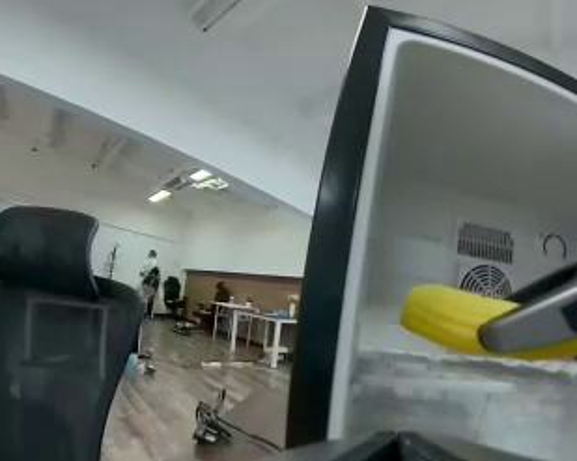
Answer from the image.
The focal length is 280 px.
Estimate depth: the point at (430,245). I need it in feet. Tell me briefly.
It's 1.1 feet away.
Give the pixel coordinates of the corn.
(460,320)
